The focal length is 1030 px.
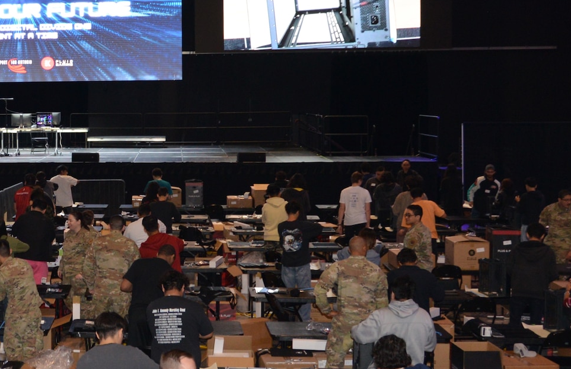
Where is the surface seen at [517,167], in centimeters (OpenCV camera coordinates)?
(493, -34, 2237)

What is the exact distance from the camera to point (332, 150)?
25.0m

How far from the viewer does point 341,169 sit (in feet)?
68.2

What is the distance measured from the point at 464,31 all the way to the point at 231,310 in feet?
42.4

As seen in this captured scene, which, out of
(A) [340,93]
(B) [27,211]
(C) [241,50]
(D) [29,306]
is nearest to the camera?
(D) [29,306]

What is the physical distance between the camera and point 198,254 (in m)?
12.5

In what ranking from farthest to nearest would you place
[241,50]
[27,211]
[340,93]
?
[340,93], [241,50], [27,211]

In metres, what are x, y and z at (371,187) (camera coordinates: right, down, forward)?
(1.38, 0.05, 16.81)

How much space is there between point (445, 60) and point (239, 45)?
490 centimetres

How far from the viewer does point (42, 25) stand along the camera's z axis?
2172 cm

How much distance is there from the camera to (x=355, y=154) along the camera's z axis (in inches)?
944

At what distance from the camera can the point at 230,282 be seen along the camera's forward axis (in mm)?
13234

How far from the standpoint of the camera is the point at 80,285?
1050cm

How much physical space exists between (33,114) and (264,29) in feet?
21.8

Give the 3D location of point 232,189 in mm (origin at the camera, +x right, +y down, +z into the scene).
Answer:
(-1074, 98, 20878)

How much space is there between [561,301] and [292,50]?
41.0ft

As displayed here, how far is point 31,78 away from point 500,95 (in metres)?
10.4

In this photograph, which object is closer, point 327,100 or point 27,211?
point 27,211

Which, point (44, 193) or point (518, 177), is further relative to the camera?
point (518, 177)

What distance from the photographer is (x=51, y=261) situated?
12.3m

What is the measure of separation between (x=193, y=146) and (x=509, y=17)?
322 inches

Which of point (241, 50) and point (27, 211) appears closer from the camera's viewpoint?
point (27, 211)

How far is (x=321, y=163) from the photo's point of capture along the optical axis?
20806 millimetres
